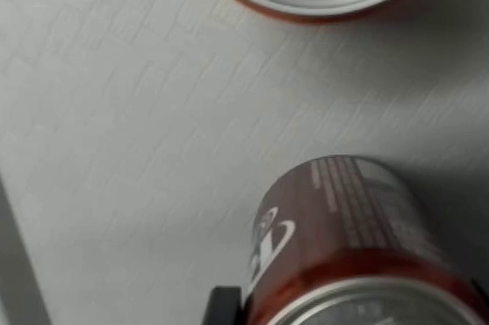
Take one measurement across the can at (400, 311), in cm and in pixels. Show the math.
Physical span: about 4.9 cm
Edges: (245, 311), (485, 311)
Span in pixels = 485 - 245 = 240 px
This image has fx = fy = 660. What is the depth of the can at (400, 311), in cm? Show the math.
Distance = focal length * physical span / span in pixels = 660 * 4.9 / 240 = 13.5 cm
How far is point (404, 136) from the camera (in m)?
0.22
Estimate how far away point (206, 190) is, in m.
0.23
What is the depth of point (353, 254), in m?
0.14
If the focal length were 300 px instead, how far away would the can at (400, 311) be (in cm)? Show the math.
Distance = focal length * physical span / span in pixels = 300 * 4.9 / 240 = 6.1 cm
